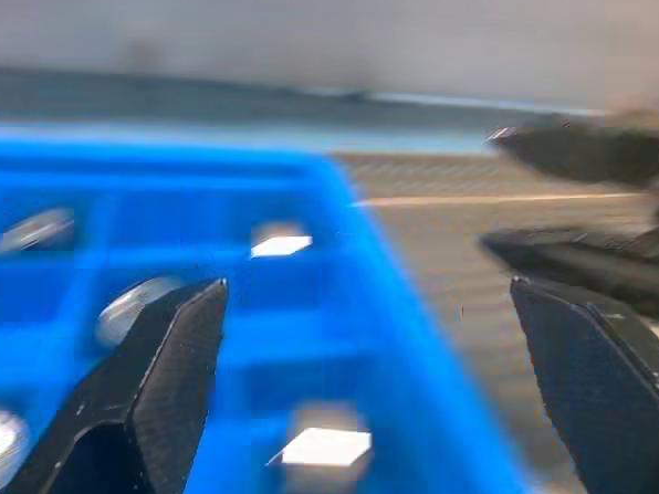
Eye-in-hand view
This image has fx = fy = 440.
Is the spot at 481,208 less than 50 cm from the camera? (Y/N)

Y

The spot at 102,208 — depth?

21.4 cm

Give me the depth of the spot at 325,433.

13.6 cm

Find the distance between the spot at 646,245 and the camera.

14.9 cm

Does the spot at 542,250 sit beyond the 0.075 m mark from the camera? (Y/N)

Y

